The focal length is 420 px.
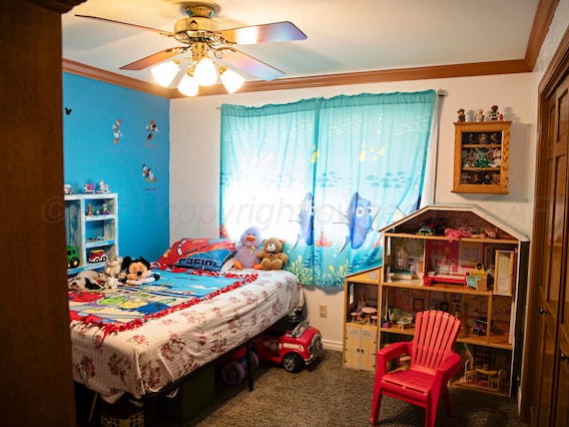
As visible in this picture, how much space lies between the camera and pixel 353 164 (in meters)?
3.65

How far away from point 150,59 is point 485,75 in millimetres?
2469

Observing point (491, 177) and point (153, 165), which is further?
point (153, 165)

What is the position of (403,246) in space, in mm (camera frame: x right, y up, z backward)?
(990, -271, -3502)

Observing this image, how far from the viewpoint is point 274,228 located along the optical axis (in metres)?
4.01

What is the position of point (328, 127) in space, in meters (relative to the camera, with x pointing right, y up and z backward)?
(0.39, 0.75, -3.72)

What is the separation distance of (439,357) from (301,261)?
1.52 meters

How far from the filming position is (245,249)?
4.01 metres

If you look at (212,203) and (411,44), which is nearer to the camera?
(411,44)

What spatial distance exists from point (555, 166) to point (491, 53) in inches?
50.5

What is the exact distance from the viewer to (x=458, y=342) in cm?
315

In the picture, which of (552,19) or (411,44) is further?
(411,44)

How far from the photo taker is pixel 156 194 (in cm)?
444

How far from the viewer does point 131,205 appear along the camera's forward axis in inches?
164

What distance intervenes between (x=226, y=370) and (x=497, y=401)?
1.94 metres

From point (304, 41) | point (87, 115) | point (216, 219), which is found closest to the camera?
point (304, 41)

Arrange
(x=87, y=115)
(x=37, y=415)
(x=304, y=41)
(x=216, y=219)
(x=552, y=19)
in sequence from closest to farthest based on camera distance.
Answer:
(x=37, y=415) → (x=552, y=19) → (x=304, y=41) → (x=87, y=115) → (x=216, y=219)

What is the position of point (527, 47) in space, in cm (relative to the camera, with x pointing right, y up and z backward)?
(164, 112, -281)

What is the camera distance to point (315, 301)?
394 centimetres

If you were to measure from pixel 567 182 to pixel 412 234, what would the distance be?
1.63 meters

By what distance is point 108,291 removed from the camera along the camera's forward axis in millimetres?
3121

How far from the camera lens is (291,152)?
3.90m

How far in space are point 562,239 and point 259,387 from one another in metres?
2.25
